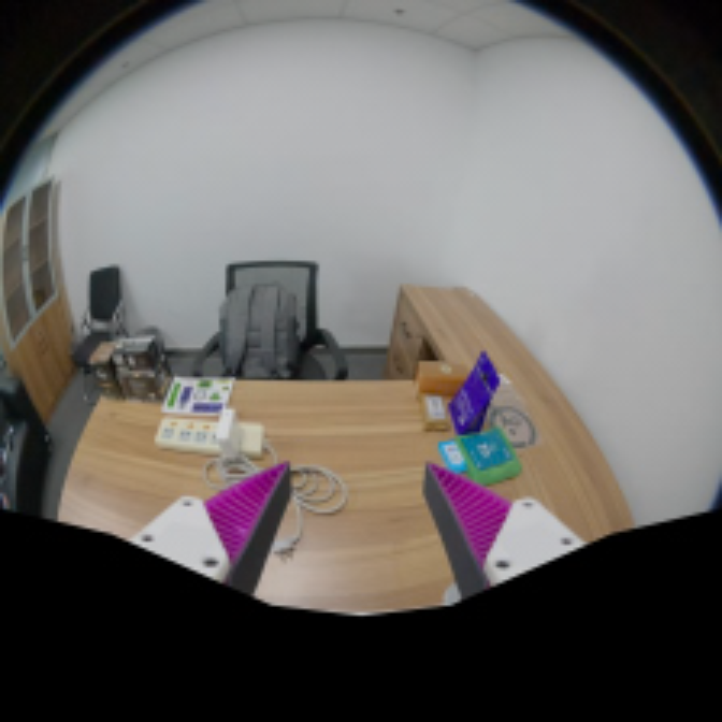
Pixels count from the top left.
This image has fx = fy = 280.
Question: How far off is point (523, 182) from point (156, 188), in millimeters? Format: JSON
Answer: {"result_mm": 1992}

Question: Locate a wooden desk with one point. Format: JSON
Answer: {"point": [356, 452]}

Question: For point (388, 224) and point (323, 443), whose distance to the camera is larger? Format: JSON
Answer: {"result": "point (388, 224)"}

Question: Work out how far the white power strip is from the camera's viewpoint. Measure in millimeters. Format: JSON
Answer: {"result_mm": 528}

Question: Distance of the purple box from camera < 900 millimeters? Format: JSON
Answer: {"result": true}

Question: Of the black office chair at pixel (307, 285) and point (140, 385), which has the smaller depth? Format: JSON
Answer: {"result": "point (140, 385)"}

